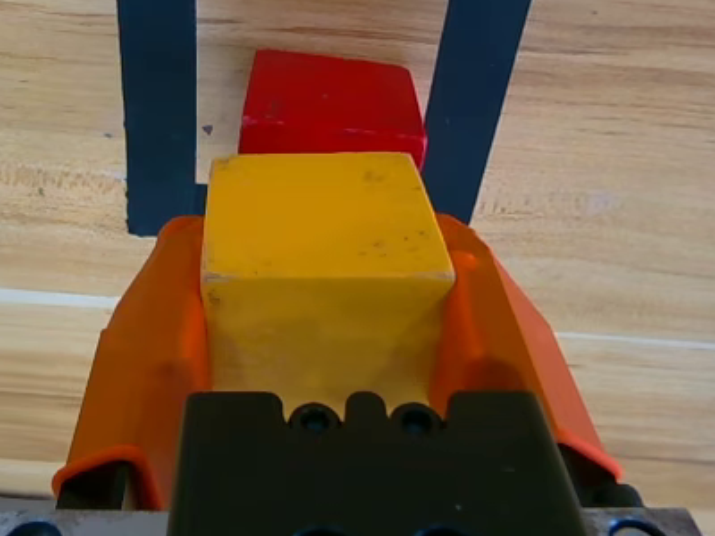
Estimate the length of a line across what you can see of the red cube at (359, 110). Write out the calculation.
Real size ≈ 3.9 cm
Edge pixels: (246, 100), (420, 116)
Size in the image = √((420 - 246)² + (116 - 100)²) = 175 px
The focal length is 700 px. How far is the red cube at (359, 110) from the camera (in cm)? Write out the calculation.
Distance = focal length × real size / size in the image = 700 × 3.9 / 175 = 15.6 cm
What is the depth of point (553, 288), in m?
0.221
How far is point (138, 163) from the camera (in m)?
0.200
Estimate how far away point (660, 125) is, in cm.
18.8
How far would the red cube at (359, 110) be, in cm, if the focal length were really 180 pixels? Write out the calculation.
Distance = focal length × real size / size in the image = 180 × 3.9 / 175 = 4.0 cm
